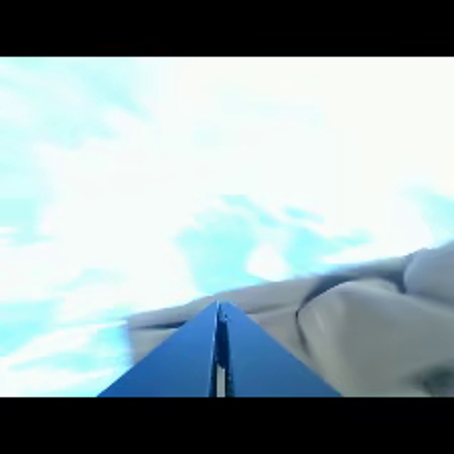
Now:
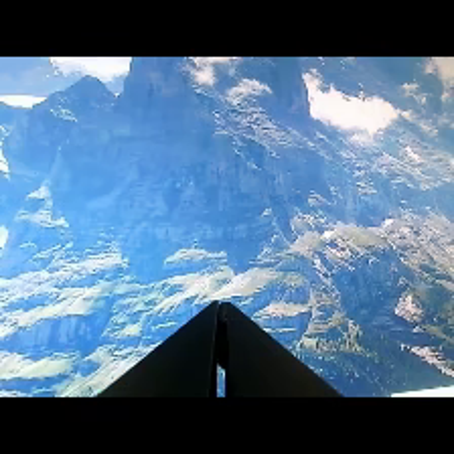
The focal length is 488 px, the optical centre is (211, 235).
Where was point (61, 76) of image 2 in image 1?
out of view
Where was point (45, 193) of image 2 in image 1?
out of view
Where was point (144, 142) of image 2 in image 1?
out of view
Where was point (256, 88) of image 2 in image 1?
out of view
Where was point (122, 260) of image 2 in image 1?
out of view
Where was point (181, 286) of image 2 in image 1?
out of view
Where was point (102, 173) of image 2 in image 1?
out of view
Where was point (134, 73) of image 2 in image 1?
out of view
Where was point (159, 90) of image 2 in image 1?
out of view
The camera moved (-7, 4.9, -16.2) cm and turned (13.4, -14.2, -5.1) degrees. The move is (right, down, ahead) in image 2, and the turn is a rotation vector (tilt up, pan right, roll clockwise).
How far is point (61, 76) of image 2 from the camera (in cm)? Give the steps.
In image 1: out of view, so can't triangulate
Depth ≈ 56.4 cm
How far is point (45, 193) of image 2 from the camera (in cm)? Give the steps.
In image 1: out of view, so can't triangulate
Depth ≈ 52.9 cm
